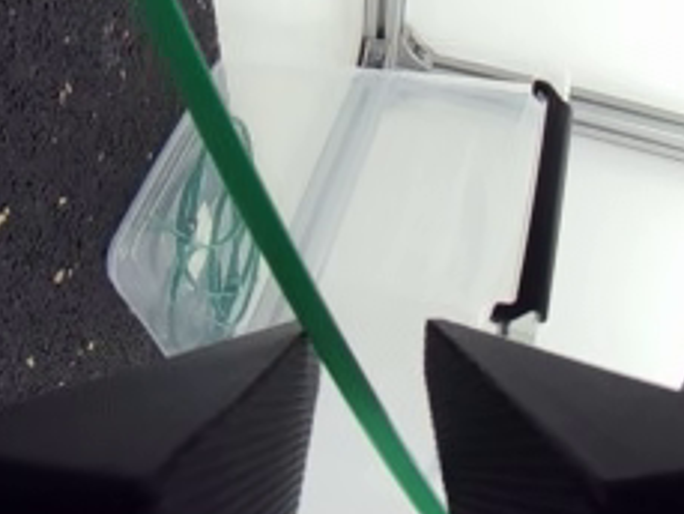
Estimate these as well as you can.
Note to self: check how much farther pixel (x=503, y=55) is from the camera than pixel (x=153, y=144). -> 466 millimeters
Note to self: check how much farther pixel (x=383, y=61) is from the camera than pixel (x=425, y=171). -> 476 millimeters
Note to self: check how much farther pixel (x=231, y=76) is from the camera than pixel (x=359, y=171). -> 46 millimeters
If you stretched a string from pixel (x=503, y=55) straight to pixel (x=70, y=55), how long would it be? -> 644 millimeters
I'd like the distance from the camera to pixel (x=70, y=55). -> 217 millimeters
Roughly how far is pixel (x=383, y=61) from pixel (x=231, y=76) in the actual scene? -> 458 millimeters
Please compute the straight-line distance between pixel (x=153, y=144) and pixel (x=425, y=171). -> 124 millimeters
